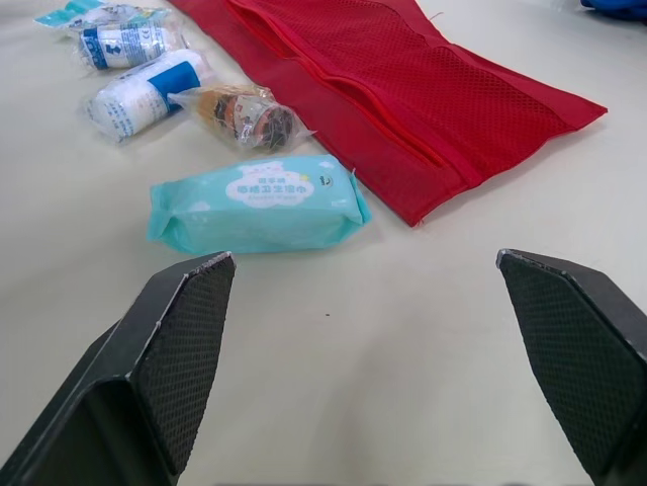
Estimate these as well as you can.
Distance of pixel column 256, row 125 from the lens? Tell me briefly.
Roughly 9.1 inches from the viewpoint.
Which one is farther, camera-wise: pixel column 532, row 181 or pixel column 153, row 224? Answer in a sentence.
Pixel column 532, row 181 is the farther one.
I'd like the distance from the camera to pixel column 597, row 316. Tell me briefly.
2.5 inches or so.
